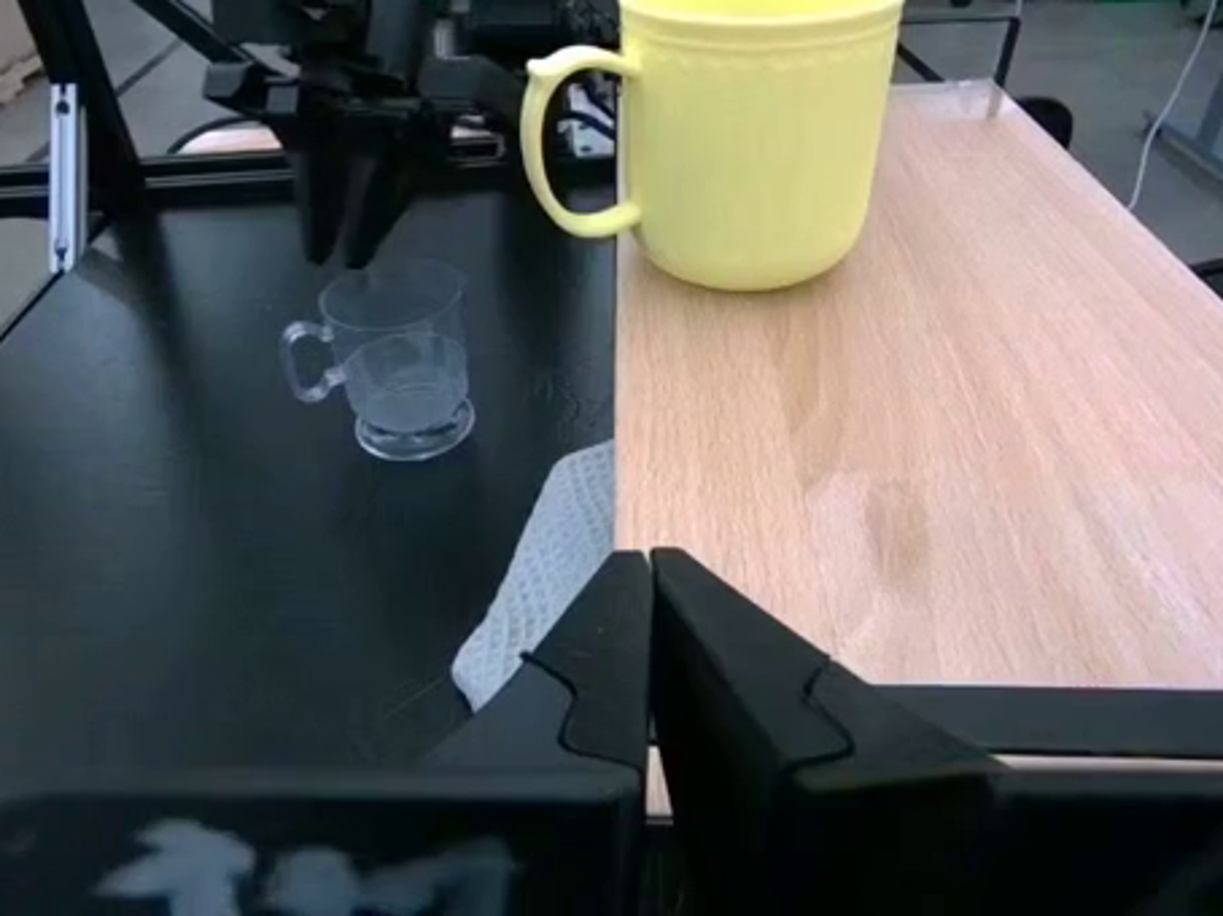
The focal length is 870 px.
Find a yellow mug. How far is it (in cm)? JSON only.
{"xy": [755, 57], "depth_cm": 23.8}
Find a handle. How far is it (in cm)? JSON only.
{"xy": [550, 68], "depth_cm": 25.8}
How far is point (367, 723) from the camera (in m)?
0.34
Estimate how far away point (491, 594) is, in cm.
38.4
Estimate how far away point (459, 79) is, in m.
0.39
